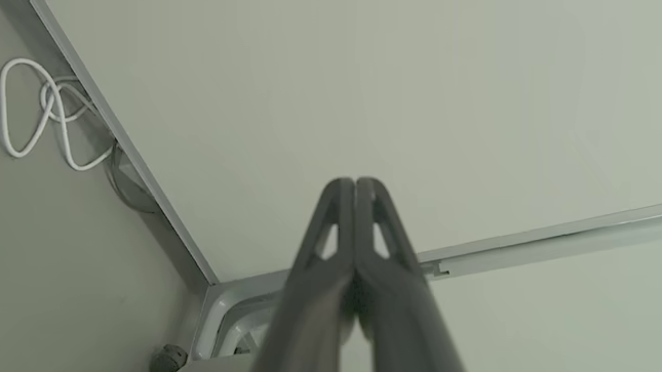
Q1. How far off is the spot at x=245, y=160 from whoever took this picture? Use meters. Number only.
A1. 0.821

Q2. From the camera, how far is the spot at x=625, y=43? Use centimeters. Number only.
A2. 65.7

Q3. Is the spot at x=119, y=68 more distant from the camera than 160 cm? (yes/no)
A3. No

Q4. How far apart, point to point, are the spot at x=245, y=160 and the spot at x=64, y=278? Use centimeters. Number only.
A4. 30.6

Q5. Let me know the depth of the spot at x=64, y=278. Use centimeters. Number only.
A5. 73.7

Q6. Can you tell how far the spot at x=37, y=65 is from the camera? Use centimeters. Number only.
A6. 76.0

